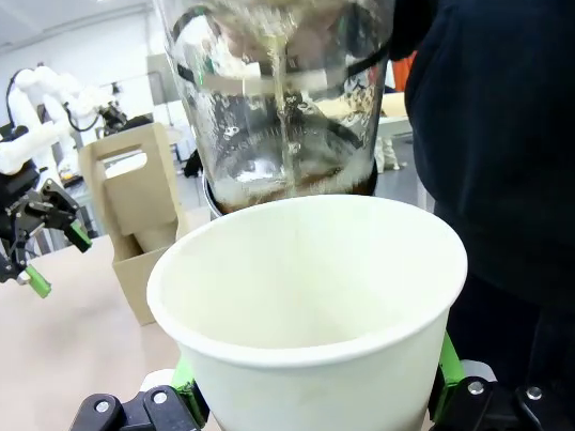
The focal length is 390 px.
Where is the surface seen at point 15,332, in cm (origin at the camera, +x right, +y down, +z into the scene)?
(-41.4, 17.0, 47.0)

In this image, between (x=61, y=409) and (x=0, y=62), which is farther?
(x=0, y=62)

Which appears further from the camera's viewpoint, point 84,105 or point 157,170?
point 84,105

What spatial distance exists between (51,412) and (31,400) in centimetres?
4.5

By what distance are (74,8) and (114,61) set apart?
4.148 ft

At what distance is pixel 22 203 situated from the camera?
37.0 centimetres

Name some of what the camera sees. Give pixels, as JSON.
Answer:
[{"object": "cup", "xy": [312, 319]}]

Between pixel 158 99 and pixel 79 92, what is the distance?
4060mm

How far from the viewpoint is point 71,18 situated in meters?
4.70

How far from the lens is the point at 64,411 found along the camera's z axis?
319 mm

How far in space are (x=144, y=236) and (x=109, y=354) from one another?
18.7 cm

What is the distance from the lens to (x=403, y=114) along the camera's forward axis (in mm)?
1624

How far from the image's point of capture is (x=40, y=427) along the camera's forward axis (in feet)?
0.97

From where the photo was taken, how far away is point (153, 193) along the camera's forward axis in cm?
50.0

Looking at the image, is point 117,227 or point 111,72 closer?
point 117,227

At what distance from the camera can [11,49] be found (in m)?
4.67

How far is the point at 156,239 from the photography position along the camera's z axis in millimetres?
541

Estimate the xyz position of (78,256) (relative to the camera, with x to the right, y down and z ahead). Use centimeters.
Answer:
(-42.2, 7.8, 70.7)
